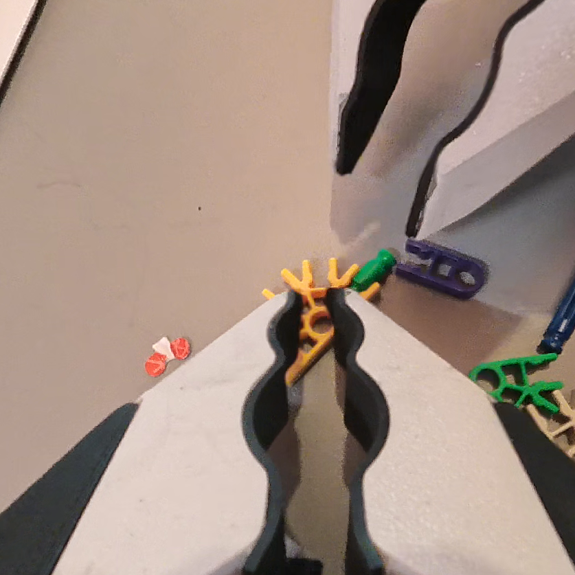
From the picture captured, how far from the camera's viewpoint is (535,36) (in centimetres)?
9.6

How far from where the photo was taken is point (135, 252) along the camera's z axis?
6.90 inches

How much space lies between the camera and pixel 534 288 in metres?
0.151

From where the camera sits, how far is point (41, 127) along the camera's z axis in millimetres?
194

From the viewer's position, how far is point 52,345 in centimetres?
17.1

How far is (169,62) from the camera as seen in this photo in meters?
0.193

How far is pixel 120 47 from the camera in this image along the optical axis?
19.8cm
